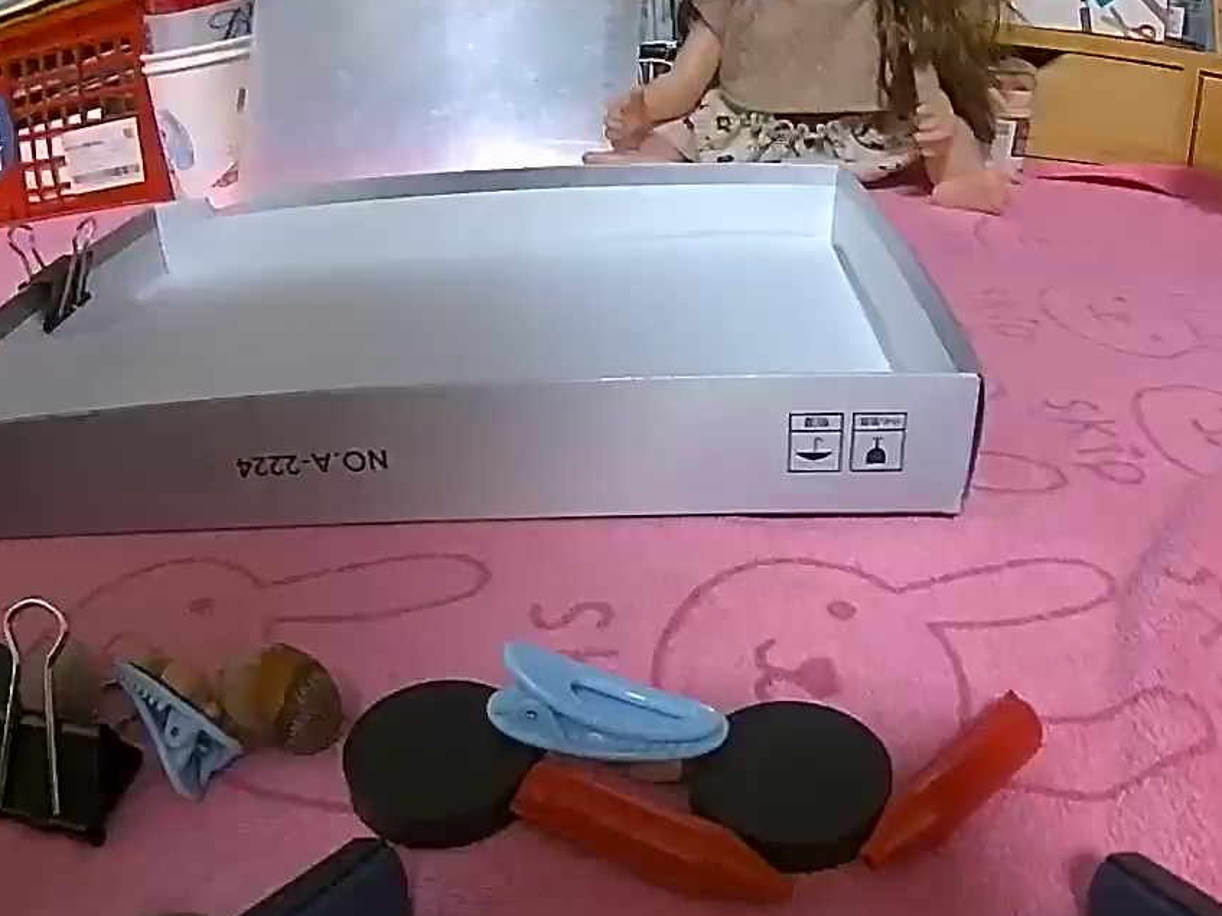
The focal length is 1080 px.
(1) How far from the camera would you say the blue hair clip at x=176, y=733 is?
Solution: I'd say 6.5 inches.
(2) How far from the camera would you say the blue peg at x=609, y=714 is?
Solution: I'd say 6.7 inches.
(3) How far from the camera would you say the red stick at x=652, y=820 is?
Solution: I'd say 6.3 inches.
